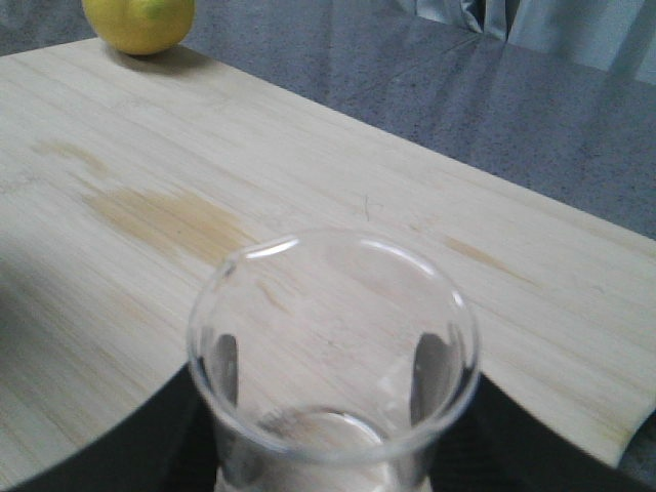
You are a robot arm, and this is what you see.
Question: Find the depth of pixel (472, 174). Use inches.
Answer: about 10.2in

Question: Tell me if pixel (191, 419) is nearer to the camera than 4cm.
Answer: no

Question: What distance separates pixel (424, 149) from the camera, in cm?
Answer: about 27.6cm

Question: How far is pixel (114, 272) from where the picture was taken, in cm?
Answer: about 17.5cm

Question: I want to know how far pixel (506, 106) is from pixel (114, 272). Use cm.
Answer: about 32.6cm

